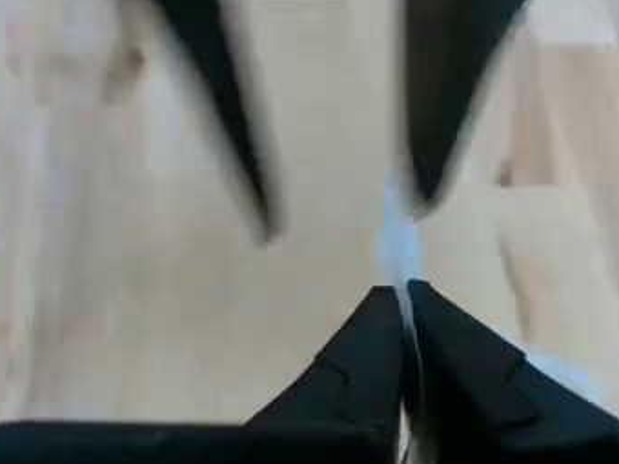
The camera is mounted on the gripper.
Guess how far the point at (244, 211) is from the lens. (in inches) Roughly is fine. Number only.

9

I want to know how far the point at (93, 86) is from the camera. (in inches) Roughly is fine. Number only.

9

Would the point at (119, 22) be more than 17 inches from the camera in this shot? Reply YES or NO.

NO.

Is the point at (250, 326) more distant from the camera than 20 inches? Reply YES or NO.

NO.

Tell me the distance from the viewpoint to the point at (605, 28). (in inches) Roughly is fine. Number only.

11

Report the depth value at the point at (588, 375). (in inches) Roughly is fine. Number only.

8

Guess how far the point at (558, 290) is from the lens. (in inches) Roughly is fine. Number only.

9

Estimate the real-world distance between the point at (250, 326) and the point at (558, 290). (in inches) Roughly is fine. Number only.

5

